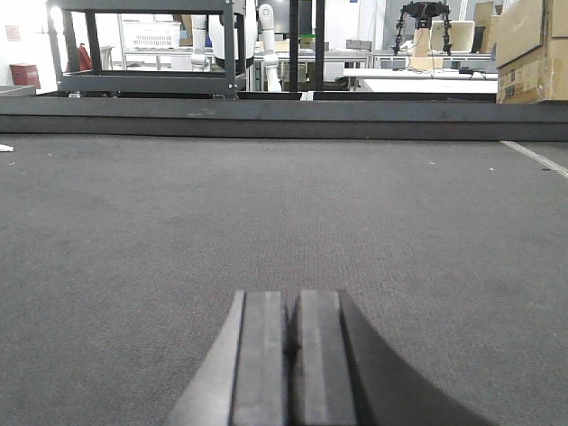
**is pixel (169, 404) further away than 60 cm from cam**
no

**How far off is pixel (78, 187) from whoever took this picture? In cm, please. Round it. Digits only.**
66

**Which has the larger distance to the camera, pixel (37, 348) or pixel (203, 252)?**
pixel (203, 252)

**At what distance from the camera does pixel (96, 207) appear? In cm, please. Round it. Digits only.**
60

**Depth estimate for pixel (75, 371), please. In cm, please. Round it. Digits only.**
31

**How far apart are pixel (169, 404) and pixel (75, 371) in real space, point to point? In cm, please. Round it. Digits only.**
7

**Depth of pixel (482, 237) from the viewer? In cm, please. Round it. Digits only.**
51

